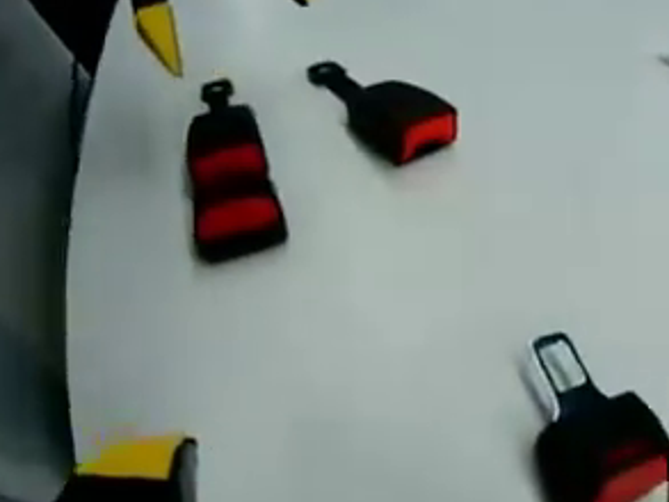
What distance is the spot at pixel (x=46, y=309) from the camera at?
a) 6.1 inches
b) 3.5 inches
c) 10.4 inches

c

Range to the spot at pixel (x=412, y=279)?
a) 18.6 inches
b) 9.8 inches

b

Between the spot at pixel (x=428, y=300) and the spot at pixel (x=412, y=279), how far is it? Measure in inches.

0.6 inches

does the spot at pixel (x=428, y=300) exceed 20 inches in distance from the camera
a) No
b) Yes

a

Does the camera see the spot at pixel (x=601, y=5) at a greater distance than the spot at pixel (x=421, y=375)?
a) Yes
b) No

a

